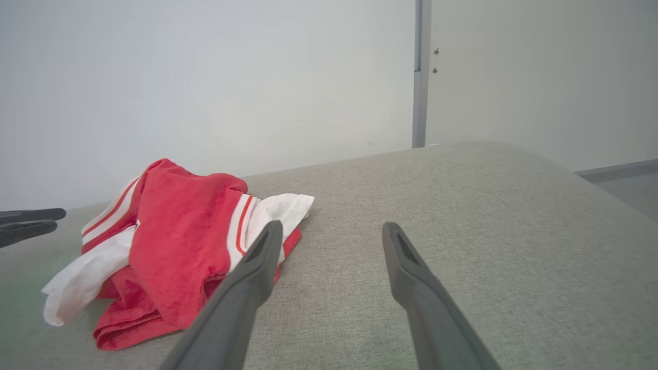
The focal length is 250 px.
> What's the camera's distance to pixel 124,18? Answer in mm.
429 millimetres
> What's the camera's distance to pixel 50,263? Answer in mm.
306 millimetres
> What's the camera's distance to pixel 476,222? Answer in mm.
248 millimetres
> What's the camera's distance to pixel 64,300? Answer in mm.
171 millimetres
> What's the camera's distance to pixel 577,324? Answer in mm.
159 millimetres
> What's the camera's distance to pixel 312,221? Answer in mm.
280 millimetres
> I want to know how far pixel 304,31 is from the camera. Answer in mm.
465 millimetres
